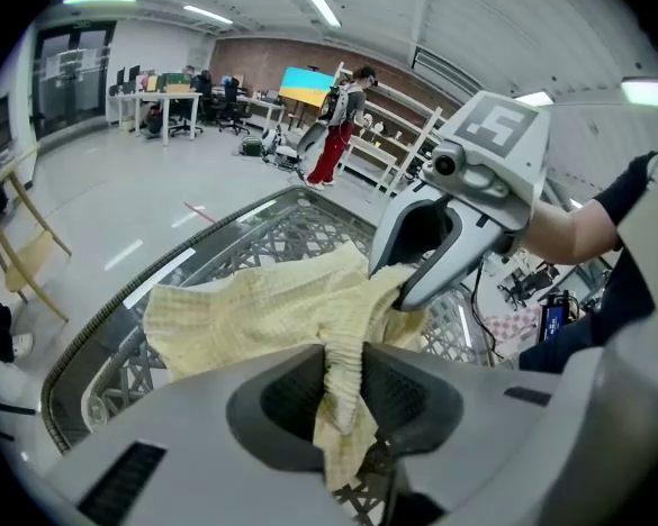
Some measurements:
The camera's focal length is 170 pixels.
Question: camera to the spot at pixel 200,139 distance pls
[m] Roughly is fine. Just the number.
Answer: 2.1

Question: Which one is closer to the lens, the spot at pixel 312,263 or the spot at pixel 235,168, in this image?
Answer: spot at pixel 312,263

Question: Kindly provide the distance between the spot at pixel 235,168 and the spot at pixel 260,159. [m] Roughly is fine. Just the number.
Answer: 0.6

